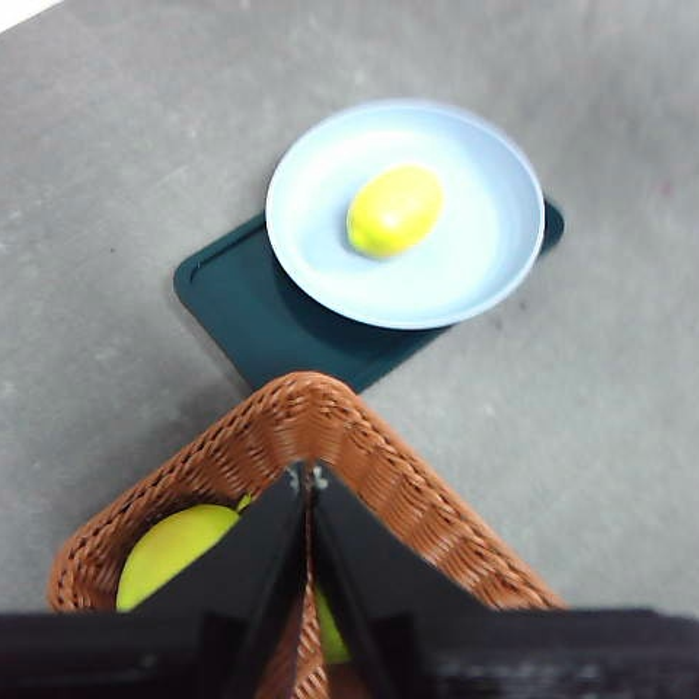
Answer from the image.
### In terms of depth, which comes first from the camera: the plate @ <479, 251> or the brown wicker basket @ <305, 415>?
The brown wicker basket

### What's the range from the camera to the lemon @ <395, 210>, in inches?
17.9 in

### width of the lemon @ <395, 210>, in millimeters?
74 mm

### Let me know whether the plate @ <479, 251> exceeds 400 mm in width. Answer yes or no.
No

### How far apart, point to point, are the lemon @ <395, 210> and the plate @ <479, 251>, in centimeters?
8.2 cm

